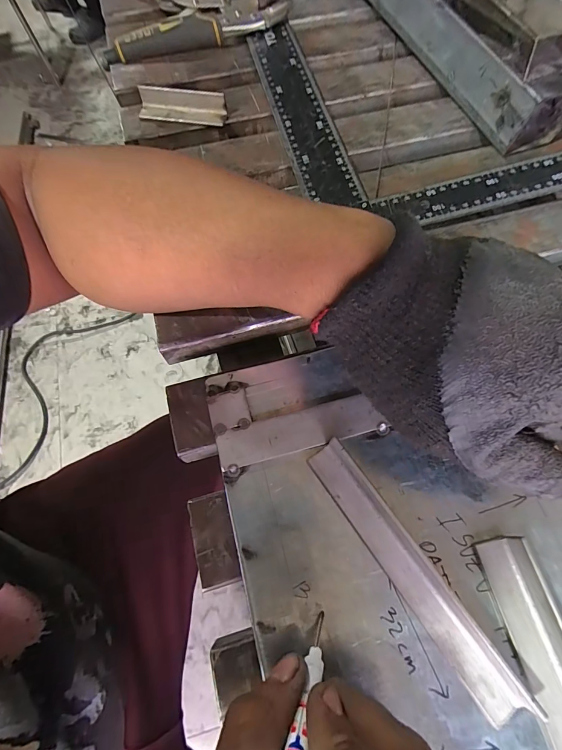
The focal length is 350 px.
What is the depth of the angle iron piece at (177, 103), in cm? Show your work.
Edge pixels: (141, 102), (226, 110)
Actual span ≈ 8.2 cm
Apparent span = √((226 - 141)² + (110 - 102)²) = 85 px
Depth = focal length × actual span / apparent span = 350 × 8.2 / 85 = 33.8 cm
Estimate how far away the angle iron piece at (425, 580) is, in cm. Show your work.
Edge pixels: (315, 453), (515, 713)
Actual span ≈ 17.1 cm
Apparent span = √((515 - 315)² + (713 - 453)²) = 328 px
Depth = focal length × actual span / apparent span = 350 × 17.1 / 328 = 18.2 cm
